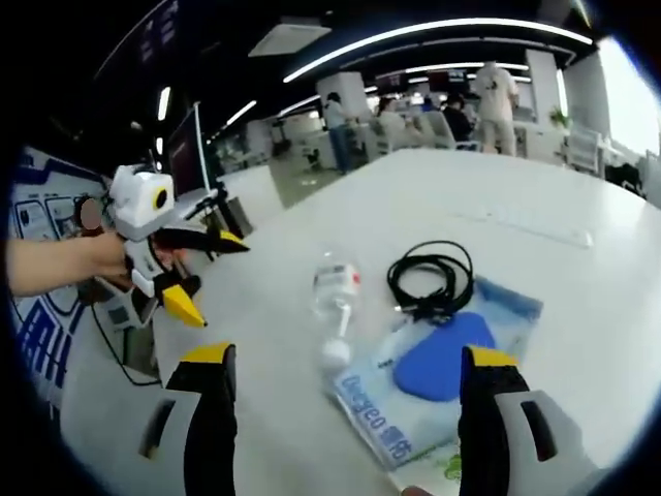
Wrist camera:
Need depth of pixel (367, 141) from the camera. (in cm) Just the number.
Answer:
312.6
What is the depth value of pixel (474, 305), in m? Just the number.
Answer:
0.210
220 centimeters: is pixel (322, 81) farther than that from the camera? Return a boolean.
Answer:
True
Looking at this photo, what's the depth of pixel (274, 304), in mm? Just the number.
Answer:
311
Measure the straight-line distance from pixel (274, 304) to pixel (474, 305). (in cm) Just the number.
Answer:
27.1
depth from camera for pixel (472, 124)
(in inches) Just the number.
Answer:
70.8
